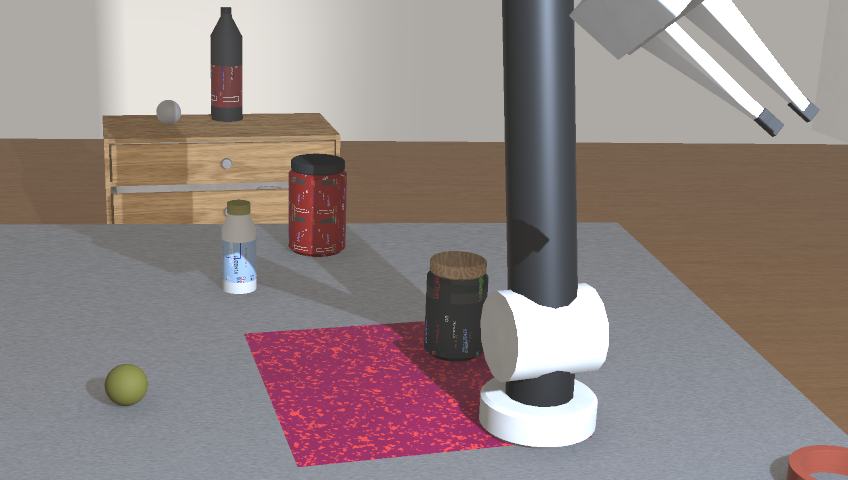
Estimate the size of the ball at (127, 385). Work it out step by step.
Physical size ~ 4.1 cm
Edges: (105, 385), (147, 385)
Size in pixels = 147 - 105 = 42 px
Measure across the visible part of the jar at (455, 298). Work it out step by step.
Physical size ~ 12.4 cm
Edges: (452, 360), (459, 251)
Size in pixels = sqrt((459 - 452)**2 + (360 - 251)**2) = 109 px
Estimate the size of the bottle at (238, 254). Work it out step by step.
Physical size ~ 12.2 cm
Edges: (238, 200), (238, 293)
Size in pixels = 293 - 200 = 93 px
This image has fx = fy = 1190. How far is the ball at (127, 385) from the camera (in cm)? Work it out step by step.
Distance from the camera = focal length * physical size / size in pixels = 1190 * 4.1 / 42 = 116.2 cm
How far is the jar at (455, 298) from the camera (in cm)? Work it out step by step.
Distance from the camera = focal length * physical size / size in pixels = 1190 * 12.4 / 109 = 135.4 cm
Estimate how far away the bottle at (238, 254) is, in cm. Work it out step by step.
Distance from the camera = focal length * physical size / size in pixels = 1190 * 12.2 / 93 = 156.1 cm
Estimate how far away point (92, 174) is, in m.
5.029
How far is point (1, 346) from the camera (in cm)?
134.8
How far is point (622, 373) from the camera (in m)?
1.344
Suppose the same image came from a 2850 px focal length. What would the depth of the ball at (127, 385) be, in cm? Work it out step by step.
Distance from the camera = focal length * physical size / size in pixels = 2850 * 4.1 / 42 = 278.2 cm
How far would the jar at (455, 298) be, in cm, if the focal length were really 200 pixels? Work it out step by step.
Distance from the camera = focal length * physical size / size in pixels = 200 * 12.4 / 109 = 22.8 cm
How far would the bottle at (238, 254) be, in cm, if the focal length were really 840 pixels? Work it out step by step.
Distance from the camera = focal length * physical size / size in pixels = 840 * 12.2 / 93 = 110.2 cm
